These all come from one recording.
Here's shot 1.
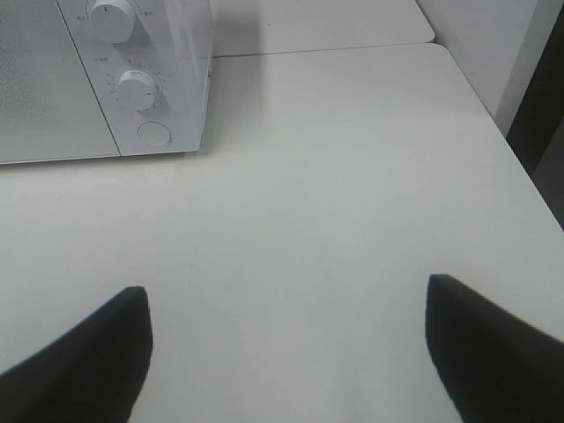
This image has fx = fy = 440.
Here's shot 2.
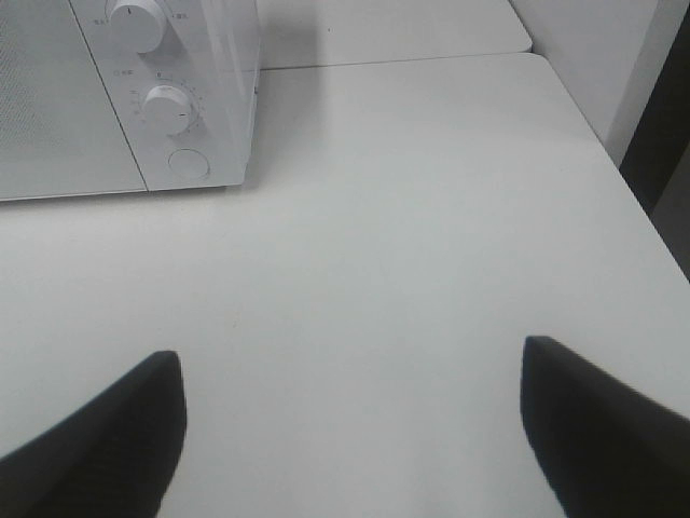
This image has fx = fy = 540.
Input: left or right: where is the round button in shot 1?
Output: left
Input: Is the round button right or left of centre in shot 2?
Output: left
